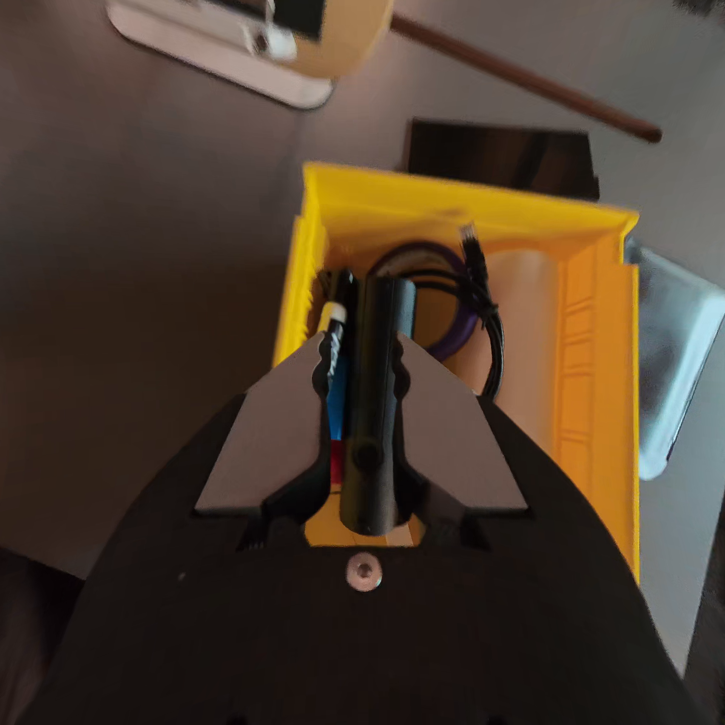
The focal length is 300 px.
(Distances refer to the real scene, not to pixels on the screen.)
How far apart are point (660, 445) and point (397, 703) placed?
34.6cm

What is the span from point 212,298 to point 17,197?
198mm

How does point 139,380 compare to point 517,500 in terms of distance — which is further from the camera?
point 139,380

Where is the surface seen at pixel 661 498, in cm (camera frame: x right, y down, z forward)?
(27.1, 12.3, 27.6)

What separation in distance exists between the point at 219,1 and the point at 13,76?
0.821 ft

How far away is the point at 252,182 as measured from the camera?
28.9 centimetres

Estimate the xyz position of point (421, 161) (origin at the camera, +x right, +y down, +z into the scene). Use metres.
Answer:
(0.058, -0.198, 0.299)

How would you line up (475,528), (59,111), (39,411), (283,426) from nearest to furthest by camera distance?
(475,528), (283,426), (39,411), (59,111)

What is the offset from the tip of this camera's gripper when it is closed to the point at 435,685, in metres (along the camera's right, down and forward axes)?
(0.010, 0.055, -0.114)

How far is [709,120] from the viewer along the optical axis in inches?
12.83

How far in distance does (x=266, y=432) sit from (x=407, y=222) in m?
0.193

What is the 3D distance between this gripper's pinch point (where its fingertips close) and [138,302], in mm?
235

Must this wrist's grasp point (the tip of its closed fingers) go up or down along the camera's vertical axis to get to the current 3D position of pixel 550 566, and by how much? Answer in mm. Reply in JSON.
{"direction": "down", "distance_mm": 50}

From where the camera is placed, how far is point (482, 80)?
0.316 metres

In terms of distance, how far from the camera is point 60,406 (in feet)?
0.843

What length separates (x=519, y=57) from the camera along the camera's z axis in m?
0.321

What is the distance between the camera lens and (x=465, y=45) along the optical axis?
319mm

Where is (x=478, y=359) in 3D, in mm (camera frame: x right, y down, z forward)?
(83, -2, 219)

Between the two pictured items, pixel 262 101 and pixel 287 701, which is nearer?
pixel 287 701

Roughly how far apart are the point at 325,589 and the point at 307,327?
0.169m

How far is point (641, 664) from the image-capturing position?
0.142ft

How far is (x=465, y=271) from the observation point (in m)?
0.208

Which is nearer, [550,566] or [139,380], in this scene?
[550,566]

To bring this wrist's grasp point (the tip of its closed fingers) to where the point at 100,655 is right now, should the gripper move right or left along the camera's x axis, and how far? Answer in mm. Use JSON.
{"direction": "left", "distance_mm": 37}

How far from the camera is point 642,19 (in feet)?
1.100

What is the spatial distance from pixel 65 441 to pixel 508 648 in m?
0.343

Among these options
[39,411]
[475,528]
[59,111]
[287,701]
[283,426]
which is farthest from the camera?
[59,111]
